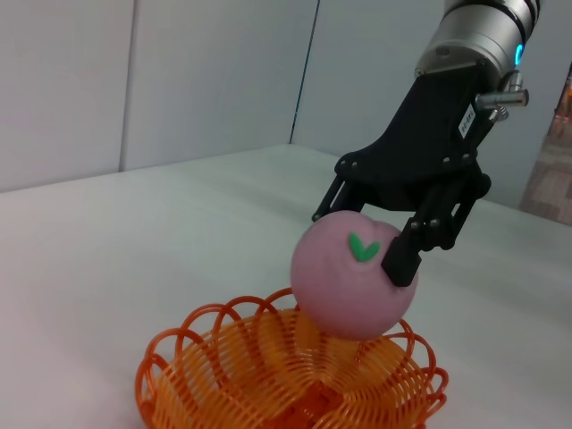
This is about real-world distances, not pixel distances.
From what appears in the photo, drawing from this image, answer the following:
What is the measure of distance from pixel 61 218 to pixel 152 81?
0.199 meters

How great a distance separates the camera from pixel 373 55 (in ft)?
2.613

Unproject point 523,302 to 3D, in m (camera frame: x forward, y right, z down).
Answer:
(0.466, 0.206, 0.072)

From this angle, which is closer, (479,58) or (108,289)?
(479,58)

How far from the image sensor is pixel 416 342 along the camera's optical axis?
0.371 metres

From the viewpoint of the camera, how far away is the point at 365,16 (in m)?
0.787

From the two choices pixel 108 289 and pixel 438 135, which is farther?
pixel 108 289

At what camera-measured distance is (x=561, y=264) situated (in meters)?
0.572

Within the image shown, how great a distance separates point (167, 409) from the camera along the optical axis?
0.771 feet

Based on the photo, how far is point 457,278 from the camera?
48.9 centimetres

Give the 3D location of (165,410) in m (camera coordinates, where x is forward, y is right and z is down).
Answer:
(0.234, -0.049, 0.083)

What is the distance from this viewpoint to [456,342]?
381mm

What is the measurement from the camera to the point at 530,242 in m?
0.626

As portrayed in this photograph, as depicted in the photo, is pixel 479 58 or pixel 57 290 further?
pixel 57 290

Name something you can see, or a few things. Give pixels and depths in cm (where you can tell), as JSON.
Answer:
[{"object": "basket", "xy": [224, 385], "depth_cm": 27.2}, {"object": "peach", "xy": [344, 286]}]

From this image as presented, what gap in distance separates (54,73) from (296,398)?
0.365 metres

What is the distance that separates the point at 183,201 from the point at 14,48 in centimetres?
19.7

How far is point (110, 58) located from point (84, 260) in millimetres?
228
